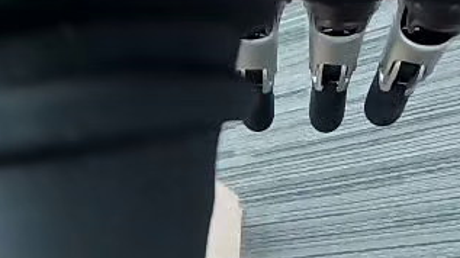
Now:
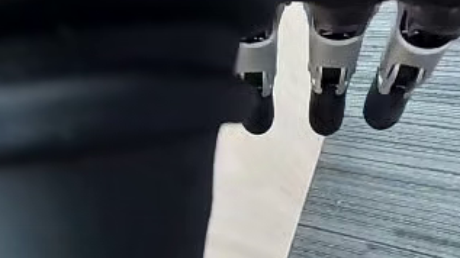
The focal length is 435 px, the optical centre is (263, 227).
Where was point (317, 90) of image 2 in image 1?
on the gripper
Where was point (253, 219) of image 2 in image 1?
out of view
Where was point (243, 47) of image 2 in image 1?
on the gripper
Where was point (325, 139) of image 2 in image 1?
[242, 250]
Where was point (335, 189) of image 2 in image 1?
out of view
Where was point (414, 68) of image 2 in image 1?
on the gripper
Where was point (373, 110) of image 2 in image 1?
on the gripper
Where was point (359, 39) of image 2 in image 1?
on the gripper
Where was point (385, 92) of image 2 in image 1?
on the gripper
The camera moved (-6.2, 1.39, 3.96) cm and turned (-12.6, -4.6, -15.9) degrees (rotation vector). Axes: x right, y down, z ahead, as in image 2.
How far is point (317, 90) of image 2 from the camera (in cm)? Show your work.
Same point in image 1: it moves with the camera, so can't triangulate
Depth ≈ 18.2 cm
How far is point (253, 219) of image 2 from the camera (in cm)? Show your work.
Same point in image 1: out of view, so can't triangulate
Depth ≈ 53.0 cm
